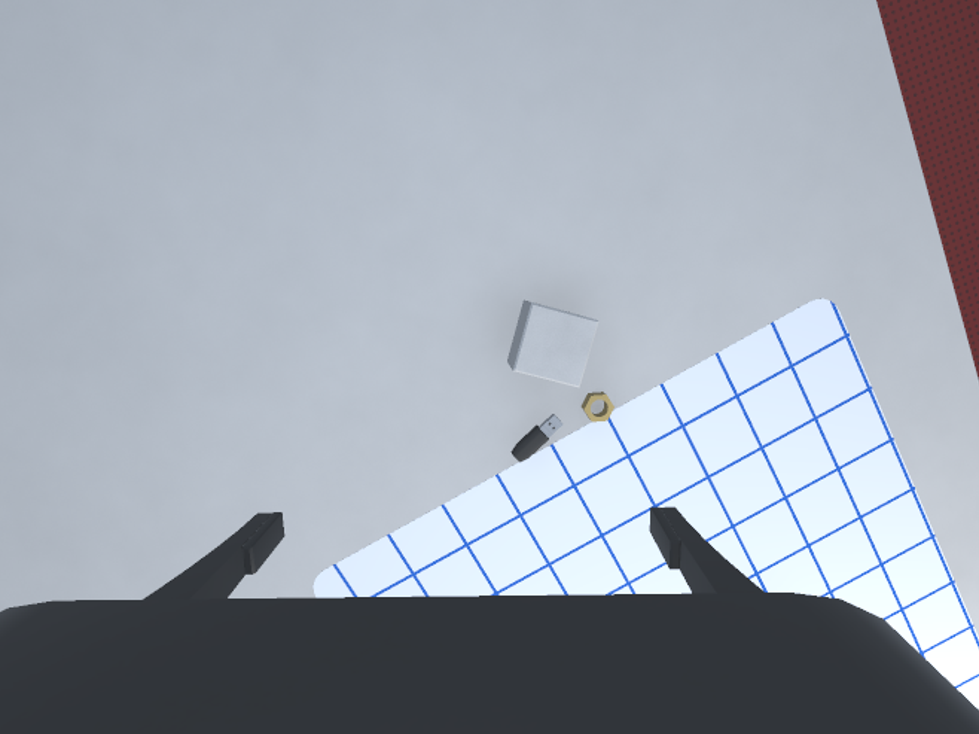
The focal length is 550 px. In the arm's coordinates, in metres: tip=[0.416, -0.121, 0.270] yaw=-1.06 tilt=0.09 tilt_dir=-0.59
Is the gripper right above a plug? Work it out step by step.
Plug: pixel (536, 438)
Where the gripper would land: (461, 374)
Offset right in the image ≈ 0.043 m
Offset up in the image ≈ -0.038 m
Image right, in the arm's axes = (cos(yaw), sin(yaw)) = (cos(-1.06), sin(-1.06)) = (0.489, -0.872)
Image up, in the arm's axes = (-sin(yaw), cos(yaw)) = (0.872, 0.489)
Move = offset right × image right + offset up × image up = 0.043 × (0.489, -0.872) + (-0.038) × (0.872, 0.489) = (-0.012, -0.056) m
Target = tip + move = (0.416, -0.121) + (-0.012, -0.056) = (0.404, -0.177) m
Length of the move = √((-0.012)² + (-0.056)²) = 0.057 m
Lined up (within 0.02 m)? 0.057 ≥ 0.02, so no
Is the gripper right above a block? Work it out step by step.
Block: pixel (552, 344)
Where the gripper would land: (461, 374)
Offset right in the image ≈ 0.048 m
Offset up in the image ≈ 0.021 m
Image right, in the arm's axes = (cos(yaw), sin(yaw)) = (cos(-1.06), sin(-1.06)) = (0.489, -0.872)
Image up, in the arm's axes = (-sin(yaw), cos(yaw)) = (0.872, 0.489)
Move = offset right × image right + offset up × image up = 0.048 × (0.489, -0.872) + 0.021 × (0.872, 0.489) = (0.042, -0.032) m
Target = tip + move = (0.416, -0.121) + (0.042, -0.032) = (0.458, -0.153) m
Length of the move = √(0.042² + (-0.032)²) = 0.053 m
Lined up (within 0.02 m)? 0.053 ≥ 0.02, so no
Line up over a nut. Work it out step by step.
Nut: pixel (603, 413)
Where the gripper would land: (461, 374)
Offset right in the image ≈ 0.084 m
Offset up in the image ≈ -0.025 m
Image right, in the arm's axes = (cos(yaw), sin(yaw)) = (cos(-1.06), sin(-1.06)) = (0.489, -0.872)
Image up, in the arm's axes = (-sin(yaw), cos(yaw)) = (0.872, 0.489)
Move = offset right × image right + offset up × image up = 0.084 × (0.489, -0.872) + (-0.025) × (0.872, 0.489) = (0.019, -0.085) m
Target = tip + move = (0.416, -0.121) + (0.019, -0.085) = (0.435, -0.206) m
Length of the move = √(0.019² + (-0.085)²) = 0.087 m
Lined up already (within 0.02 m)? 0.087 ≥ 0.02, so no
